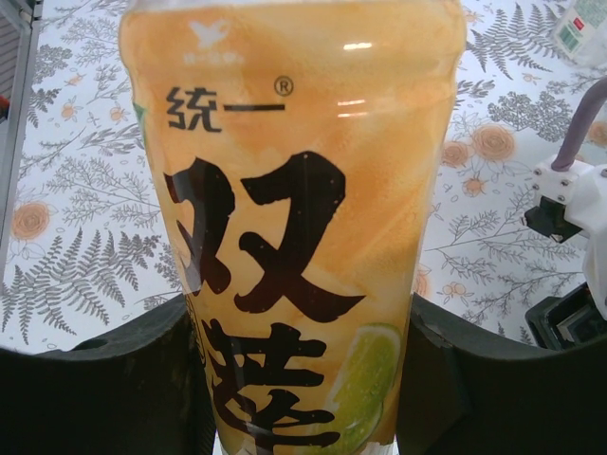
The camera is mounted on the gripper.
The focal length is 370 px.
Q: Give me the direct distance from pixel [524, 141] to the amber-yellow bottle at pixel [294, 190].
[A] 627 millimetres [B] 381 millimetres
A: B
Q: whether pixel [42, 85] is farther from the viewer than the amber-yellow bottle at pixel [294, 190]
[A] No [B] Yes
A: B
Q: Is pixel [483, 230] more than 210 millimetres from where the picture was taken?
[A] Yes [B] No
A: A
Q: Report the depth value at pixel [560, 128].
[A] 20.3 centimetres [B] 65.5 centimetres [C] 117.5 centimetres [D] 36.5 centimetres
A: D
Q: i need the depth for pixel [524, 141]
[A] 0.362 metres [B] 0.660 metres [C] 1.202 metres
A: A
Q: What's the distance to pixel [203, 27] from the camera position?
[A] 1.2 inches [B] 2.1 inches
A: B
